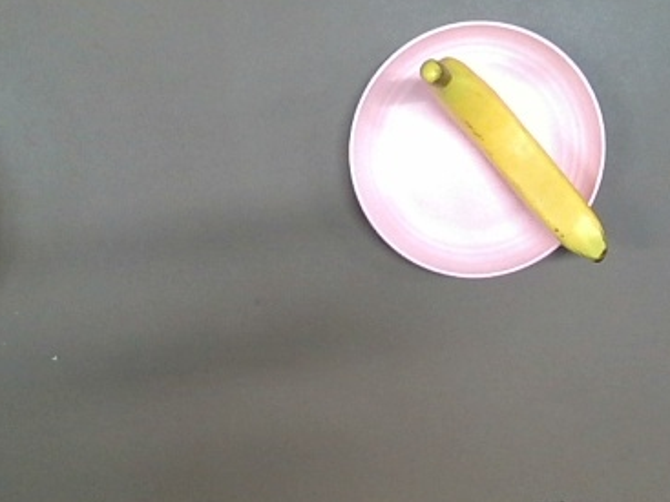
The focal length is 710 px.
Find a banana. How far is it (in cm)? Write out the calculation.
Pixel: (468, 97)
Edge pixels: (435, 60), (604, 257)
Size in the image = √((604 - 435)² + (257 - 60)²) = 260 px
True size ≈ 19.2 cm
Depth = focal length · true size / size in the image = 710 · 19.2 / 260 = 52.4 cm
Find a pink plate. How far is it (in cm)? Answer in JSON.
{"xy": [431, 194], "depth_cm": 56.8}
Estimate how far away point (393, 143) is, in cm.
56.0
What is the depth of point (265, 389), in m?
0.611
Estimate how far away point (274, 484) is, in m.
0.626
